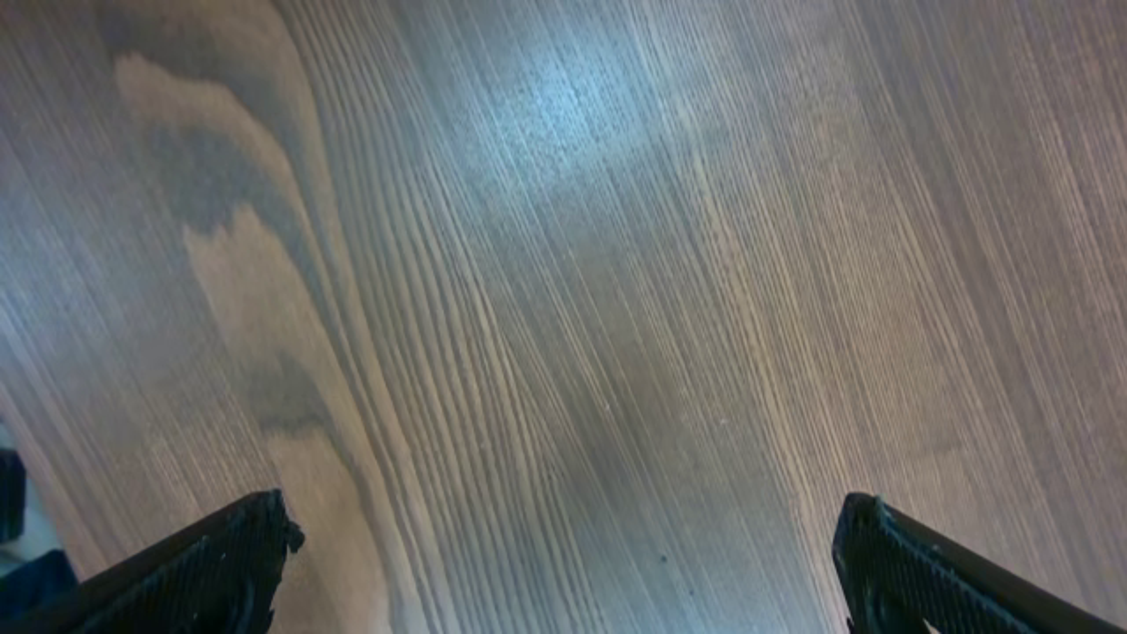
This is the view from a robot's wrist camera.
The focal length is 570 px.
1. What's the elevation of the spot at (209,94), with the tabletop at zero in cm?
0.0 centimeters
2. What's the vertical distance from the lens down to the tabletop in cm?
31.7 centimeters
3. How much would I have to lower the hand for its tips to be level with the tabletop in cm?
22.6 centimeters
